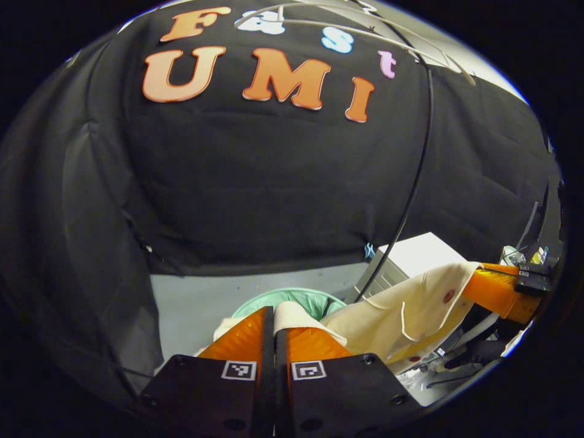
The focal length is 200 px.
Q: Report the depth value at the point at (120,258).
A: About 556 mm.
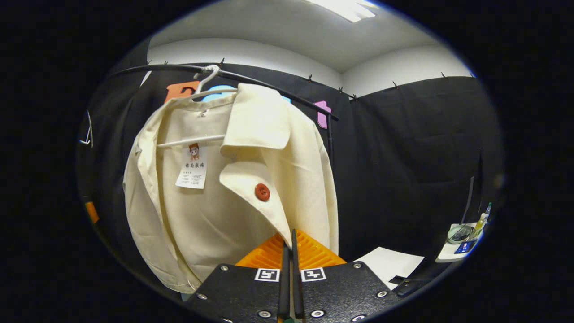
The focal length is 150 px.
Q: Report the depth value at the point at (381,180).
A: About 1043 mm.
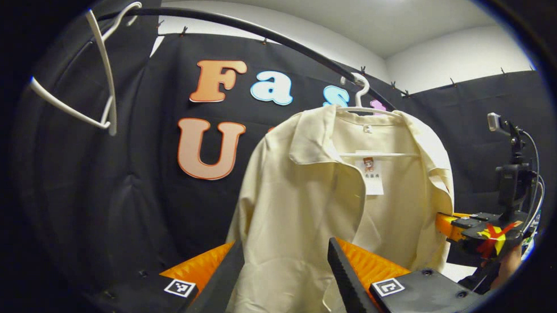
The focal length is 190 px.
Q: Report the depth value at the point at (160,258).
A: About 666 mm.
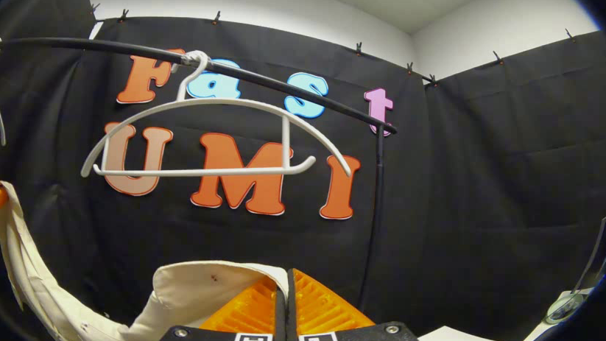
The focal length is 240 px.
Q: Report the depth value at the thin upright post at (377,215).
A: About 538 mm.
